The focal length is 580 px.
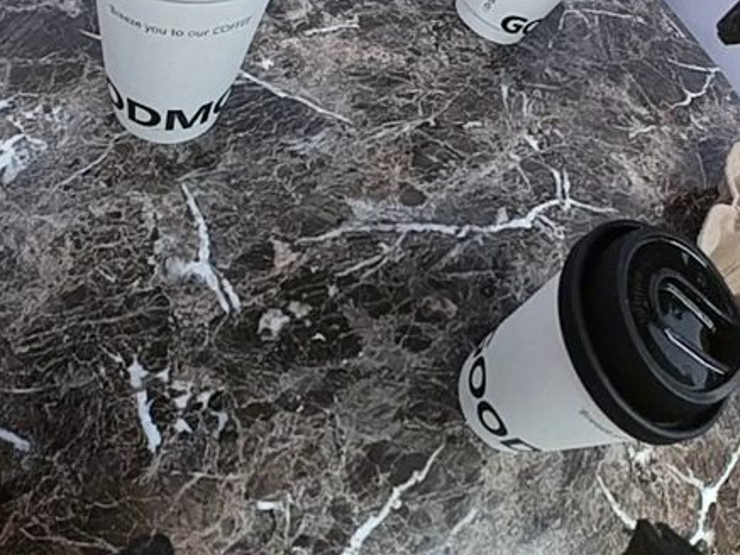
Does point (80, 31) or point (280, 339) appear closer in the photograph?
point (280, 339)

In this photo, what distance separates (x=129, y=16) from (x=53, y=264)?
11.5 centimetres

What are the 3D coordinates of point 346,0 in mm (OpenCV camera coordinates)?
(-18, -193, 375)

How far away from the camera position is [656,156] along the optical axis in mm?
433

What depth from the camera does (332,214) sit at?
300 mm

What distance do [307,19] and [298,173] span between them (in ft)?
0.410

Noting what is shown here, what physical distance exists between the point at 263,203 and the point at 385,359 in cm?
9.8

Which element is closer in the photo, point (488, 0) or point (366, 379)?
point (366, 379)

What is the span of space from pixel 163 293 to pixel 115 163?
0.074 m

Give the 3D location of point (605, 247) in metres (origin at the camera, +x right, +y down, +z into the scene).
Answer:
(0.084, -0.010, 0.196)

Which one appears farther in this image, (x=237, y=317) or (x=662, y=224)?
(x=662, y=224)

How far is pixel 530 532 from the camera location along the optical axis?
0.264 m

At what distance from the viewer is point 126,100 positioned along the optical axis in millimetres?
252

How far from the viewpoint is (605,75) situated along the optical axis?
17.94 inches

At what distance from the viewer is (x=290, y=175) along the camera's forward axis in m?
0.300

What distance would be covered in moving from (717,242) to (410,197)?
0.720ft

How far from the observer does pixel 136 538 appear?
20.6cm

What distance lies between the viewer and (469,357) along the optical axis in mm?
283

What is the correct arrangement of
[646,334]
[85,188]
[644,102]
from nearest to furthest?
[646,334]
[85,188]
[644,102]

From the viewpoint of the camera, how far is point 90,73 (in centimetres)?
28.2

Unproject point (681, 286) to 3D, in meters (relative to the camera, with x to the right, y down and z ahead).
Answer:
(0.115, 0.004, 0.193)

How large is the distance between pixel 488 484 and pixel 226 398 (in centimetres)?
13.2

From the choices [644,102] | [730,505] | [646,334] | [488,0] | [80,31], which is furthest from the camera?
[644,102]
